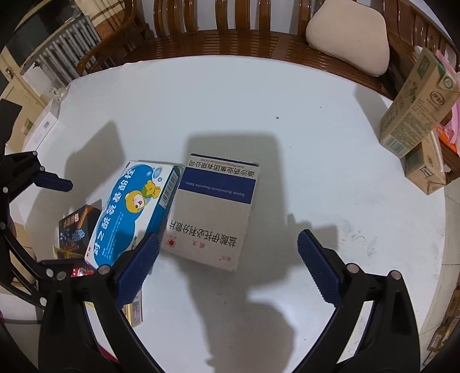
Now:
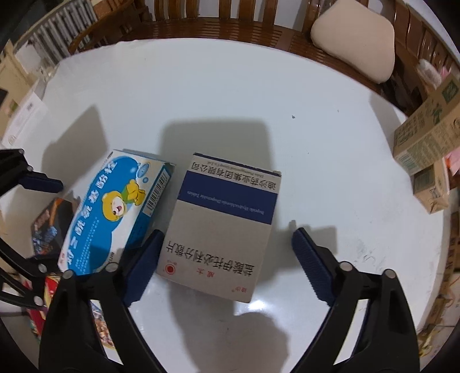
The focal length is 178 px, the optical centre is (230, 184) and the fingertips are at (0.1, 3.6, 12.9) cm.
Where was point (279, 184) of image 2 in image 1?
[257, 172]
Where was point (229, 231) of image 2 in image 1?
[216, 210]
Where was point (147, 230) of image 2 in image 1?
[163, 218]
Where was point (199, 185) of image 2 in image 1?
[195, 177]
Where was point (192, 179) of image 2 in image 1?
[189, 173]
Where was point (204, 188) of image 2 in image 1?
[198, 178]
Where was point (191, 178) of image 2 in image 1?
[188, 172]
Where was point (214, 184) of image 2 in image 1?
[206, 175]
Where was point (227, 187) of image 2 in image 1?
[215, 177]
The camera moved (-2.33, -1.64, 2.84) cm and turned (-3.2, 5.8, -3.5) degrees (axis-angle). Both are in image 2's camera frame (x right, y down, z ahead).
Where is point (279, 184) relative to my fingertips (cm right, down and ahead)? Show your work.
Same point in image 1: (257, 172)
Lens distortion: small
Corrected for the turn = (257, 172) rotated by (3.2, -5.8, 3.5) degrees = (240, 163)
Shift in x = 240 − 279 = -39 px
Pixels from centre = 240 − 230 = 10 px
Depth = (focal length × move right − pixels from centre × move ahead) ÷ shift = (178 × (-2.33) − 10 × 2.84) ÷ (-39) = (-414.74 − 28.4) ÷ (-39) = -443.14 ÷ (-39) = 11.4 cm
Right of the camera = (x − centre x) × depth ÷ focal length = (279 − 230) × 11.4 ÷ 178 = 3.1 cm
Down from the camera = (y − centre y) × depth ÷ focal length = (184 − 184) × 11.4 ÷ 178 = 0.0 cm
From the fingertips = (right, down, depth) − fingertips = (3.1, 0.0, 11.4) − (0.1, 3.6, 12.9) = (3.0, -3.6, -1.5) cm
If I closed now, would that point be between the fingertips? no
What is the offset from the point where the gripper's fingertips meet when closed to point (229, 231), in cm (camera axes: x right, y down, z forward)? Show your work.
Same point in image 1: (216, 210)
Lens distortion: small
Corrected for the turn = (216, 210) rotated by (3.2, -5.8, 3.5) degrees = (197, 199)
Shift in x = 197 − 229 = -32 px
Pixels from centre = 197 − 230 = -33 px
Depth = (focal length × move right − pixels from centre × move ahead) ÷ shift = (178 × (-2.33) − (-33) × 2.84) ÷ (-32) = (-414.74 − (-93.72)) ÷ (-32) = -321.02 ÷ (-32) = 10.0 cm
Right of the camera = (x − centre x) × depth ÷ focal length = (229 − 230) × 10.0 ÷ 178 = -0.1 cm
Down from the camera = (y − centre y) × depth ÷ focal length = (231 − 184) × 10.0 ÷ 178 = 2.6 cm
From the fingertips = (right, down, depth) − fingertips = (-0.1, 2.6, 10.0) − (0.1, 3.6, 12.9) = (-0.2, -1.0, -2.9) cm
If I closed now, would that point be between the fingertips? maybe
